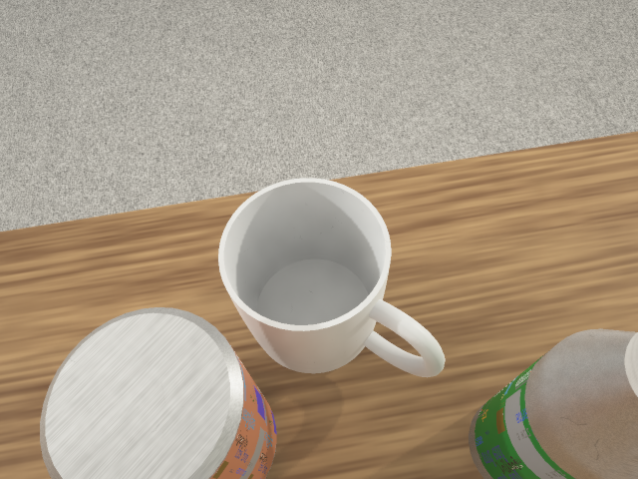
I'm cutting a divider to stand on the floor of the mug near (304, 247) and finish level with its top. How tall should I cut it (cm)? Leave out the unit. 8.1
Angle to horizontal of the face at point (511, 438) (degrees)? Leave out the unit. 90
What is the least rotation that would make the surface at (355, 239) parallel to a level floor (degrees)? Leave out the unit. 88
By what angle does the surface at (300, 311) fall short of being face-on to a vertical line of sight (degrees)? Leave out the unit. 0
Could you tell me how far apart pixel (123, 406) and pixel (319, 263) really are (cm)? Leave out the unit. 16.6
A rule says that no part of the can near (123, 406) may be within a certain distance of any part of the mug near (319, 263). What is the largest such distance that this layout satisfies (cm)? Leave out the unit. 1.6
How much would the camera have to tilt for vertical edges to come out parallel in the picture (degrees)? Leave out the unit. 61
